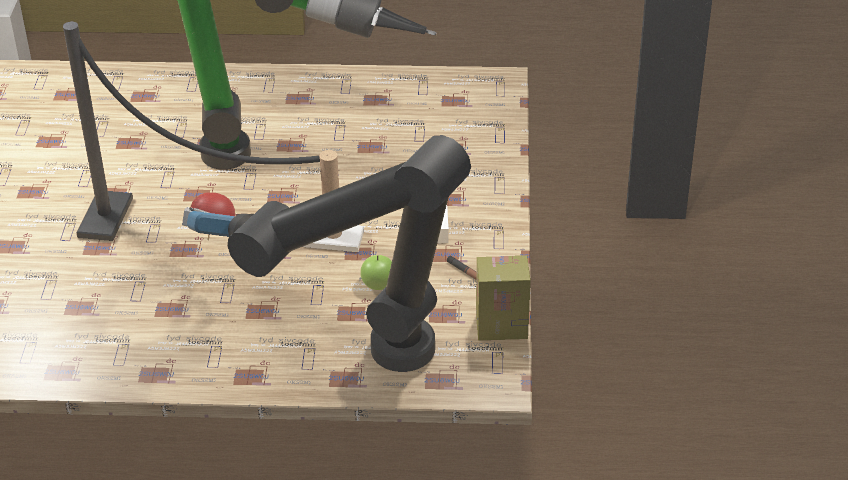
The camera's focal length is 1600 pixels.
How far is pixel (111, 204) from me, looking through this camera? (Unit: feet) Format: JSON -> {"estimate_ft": 9.3}
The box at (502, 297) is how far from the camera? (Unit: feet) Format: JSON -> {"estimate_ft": 8.3}
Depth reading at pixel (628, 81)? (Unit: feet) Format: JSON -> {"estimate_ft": 15.4}
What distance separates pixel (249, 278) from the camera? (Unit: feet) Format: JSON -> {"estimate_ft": 8.9}
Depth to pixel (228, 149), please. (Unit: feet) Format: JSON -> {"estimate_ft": 9.6}
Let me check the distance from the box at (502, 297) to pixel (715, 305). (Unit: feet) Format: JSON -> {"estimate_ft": 5.1}
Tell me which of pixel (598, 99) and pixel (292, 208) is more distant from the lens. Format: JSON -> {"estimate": "pixel (598, 99)"}
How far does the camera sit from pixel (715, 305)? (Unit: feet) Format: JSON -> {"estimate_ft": 13.0}
